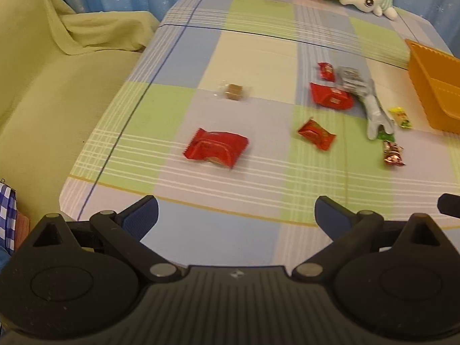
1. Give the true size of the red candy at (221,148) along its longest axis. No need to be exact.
0.06 m
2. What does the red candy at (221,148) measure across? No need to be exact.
0.04 m
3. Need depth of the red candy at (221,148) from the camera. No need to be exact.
0.28 m
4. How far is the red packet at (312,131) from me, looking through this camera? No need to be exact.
0.31 m
